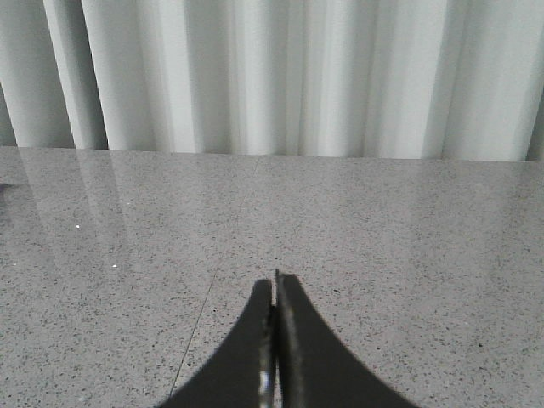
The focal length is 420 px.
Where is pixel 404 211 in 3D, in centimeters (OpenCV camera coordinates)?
(17.5, 2.2, 54.5)

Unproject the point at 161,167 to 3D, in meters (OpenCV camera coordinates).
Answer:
(-0.175, -0.044, 0.684)

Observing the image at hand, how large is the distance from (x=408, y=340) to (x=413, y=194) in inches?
11.10

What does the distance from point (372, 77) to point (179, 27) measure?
0.315 metres

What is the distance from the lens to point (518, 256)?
453 millimetres

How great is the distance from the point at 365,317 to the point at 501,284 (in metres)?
0.147

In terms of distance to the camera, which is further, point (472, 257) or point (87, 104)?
point (87, 104)

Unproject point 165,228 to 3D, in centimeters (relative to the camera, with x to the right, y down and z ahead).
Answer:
(-12.7, 4.2, 51.1)

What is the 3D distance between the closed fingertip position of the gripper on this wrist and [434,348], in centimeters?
27.4

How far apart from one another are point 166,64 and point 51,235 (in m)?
0.336

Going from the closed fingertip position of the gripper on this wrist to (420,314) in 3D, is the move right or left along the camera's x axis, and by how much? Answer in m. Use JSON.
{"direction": "right", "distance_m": 0.131}

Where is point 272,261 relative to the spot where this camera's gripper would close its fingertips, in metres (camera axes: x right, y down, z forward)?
(0.000, 0.040, 0.331)

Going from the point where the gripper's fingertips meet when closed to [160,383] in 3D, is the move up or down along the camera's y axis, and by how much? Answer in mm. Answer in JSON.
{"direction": "down", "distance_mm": 109}

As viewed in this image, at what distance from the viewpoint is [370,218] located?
1.731ft

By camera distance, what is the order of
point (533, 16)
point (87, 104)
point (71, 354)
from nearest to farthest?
point (71, 354), point (533, 16), point (87, 104)

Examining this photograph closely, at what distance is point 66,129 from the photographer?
0.795 meters

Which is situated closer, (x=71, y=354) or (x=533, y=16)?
(x=71, y=354)

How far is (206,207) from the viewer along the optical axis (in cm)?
55.7

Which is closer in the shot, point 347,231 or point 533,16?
point 347,231

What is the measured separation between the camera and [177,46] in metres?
0.664

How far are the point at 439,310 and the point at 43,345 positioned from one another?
340 millimetres

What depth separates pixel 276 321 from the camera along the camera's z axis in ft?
0.297

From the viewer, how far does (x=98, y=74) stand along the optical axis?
0.706 metres

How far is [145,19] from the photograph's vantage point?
68.3 cm

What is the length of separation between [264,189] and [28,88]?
47.4cm

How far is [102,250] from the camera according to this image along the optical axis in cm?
47.1

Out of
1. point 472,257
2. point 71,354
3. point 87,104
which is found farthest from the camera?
point 87,104
